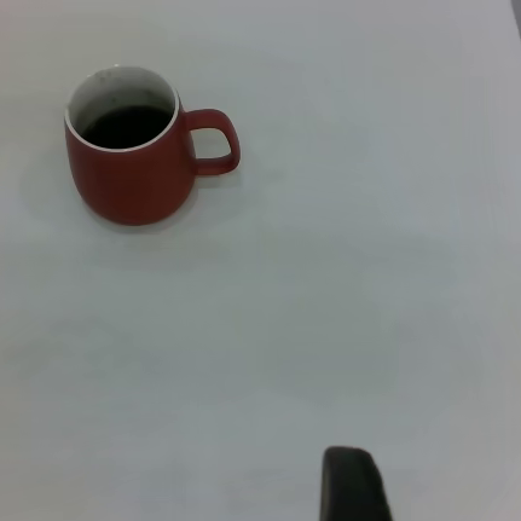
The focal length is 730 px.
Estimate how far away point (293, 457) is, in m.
0.48
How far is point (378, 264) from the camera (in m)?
0.56
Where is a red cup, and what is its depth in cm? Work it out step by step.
Position in the image: (132, 156)
Opposite edges: (94, 74), (185, 199)
Apparent size = sqrt((185 - 94)^2 + (199 - 74)^2) = 155 px
Actual size: about 11.3 cm
Distance = focal length * actual size / apparent size = 730 * 11.3 / 155 = 53.2 cm
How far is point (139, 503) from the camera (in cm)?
47.2
